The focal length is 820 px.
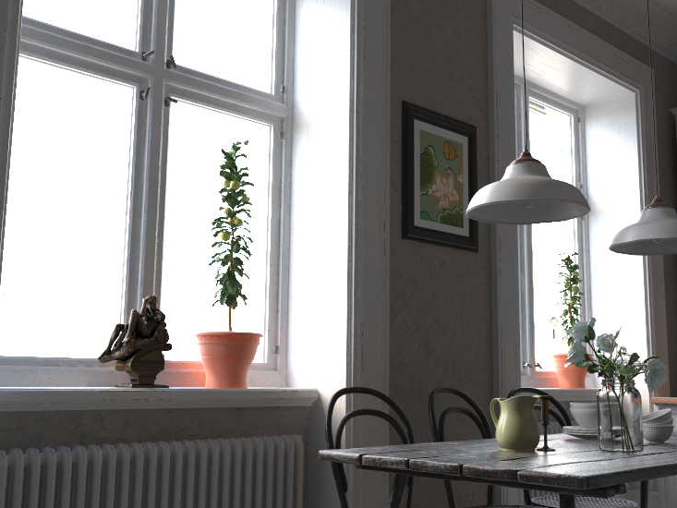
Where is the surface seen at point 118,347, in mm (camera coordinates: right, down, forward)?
(-758, 323, 2846)

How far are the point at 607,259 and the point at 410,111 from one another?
220 centimetres

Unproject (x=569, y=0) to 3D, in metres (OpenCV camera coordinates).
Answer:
(1.34, -1.47, 4.71)

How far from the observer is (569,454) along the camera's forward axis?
2.39m

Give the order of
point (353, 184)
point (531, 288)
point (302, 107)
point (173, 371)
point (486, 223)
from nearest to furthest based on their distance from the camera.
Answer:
point (173, 371), point (353, 184), point (302, 107), point (486, 223), point (531, 288)

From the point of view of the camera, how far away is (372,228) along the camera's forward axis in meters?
3.34

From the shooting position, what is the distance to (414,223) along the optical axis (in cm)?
355

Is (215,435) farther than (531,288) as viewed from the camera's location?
No

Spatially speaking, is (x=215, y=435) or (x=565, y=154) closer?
(x=215, y=435)

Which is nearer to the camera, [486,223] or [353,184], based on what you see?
[353,184]

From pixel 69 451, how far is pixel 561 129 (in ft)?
35.1

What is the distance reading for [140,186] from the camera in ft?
10.2

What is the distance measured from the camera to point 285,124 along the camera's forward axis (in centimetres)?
361

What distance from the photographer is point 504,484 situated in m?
2.14

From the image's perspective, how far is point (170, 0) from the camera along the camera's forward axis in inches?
130

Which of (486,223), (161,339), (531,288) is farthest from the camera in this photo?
(531,288)

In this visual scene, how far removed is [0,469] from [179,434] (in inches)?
26.4

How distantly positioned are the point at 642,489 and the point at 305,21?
253 cm

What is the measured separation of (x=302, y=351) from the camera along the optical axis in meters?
3.40

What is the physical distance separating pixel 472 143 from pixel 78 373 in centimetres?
208

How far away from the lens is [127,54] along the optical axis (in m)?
3.13

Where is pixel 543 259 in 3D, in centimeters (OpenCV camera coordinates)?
(288, 7, 1140)

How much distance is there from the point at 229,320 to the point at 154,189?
1.89ft
